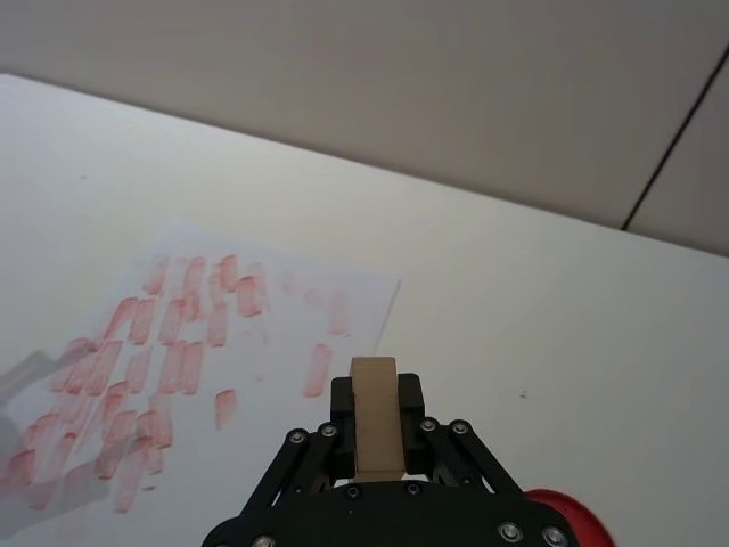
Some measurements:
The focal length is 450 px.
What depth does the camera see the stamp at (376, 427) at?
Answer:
15.5 cm from the camera.
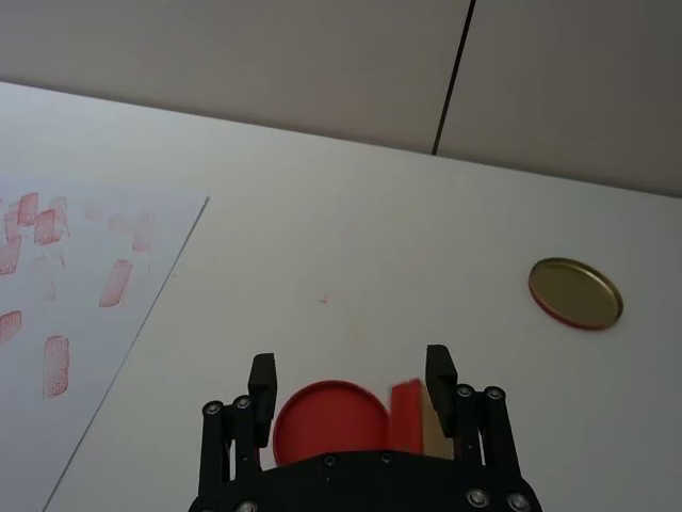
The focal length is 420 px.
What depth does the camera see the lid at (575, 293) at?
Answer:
31.7 cm from the camera.
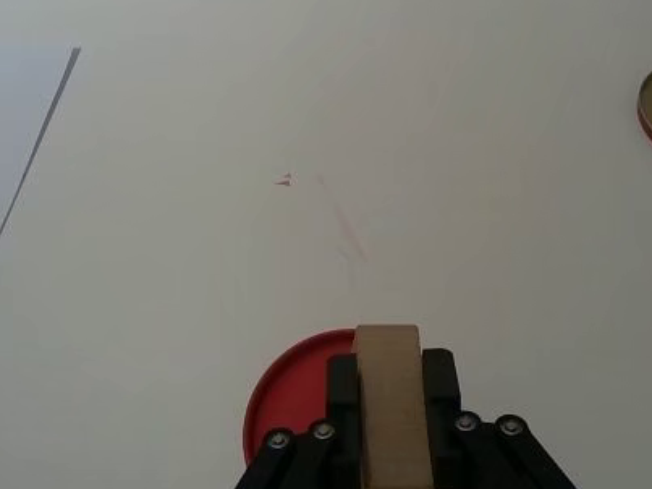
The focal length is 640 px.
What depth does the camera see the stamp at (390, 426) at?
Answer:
16.1 cm from the camera.
